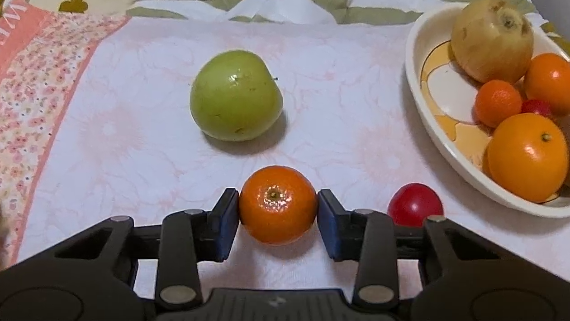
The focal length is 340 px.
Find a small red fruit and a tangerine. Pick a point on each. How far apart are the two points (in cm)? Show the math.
Small red fruit: at (543, 106), depth ≈ 19.1 cm
Tangerine: at (277, 202), depth ≈ 12.9 cm
Difference in the image plane ≈ 20.0 cm
Depth difference = 19.1 − 12.9 = 6.2 cm
Straight-line distance = √(difference in the image plane² + depth difference²) = √(20.0² + 6.2²) = 20.9 cm
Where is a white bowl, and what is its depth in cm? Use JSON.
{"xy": [433, 26], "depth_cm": 24.7}
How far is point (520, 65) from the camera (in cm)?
20.7
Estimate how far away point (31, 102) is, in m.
0.236
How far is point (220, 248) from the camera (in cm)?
9.7
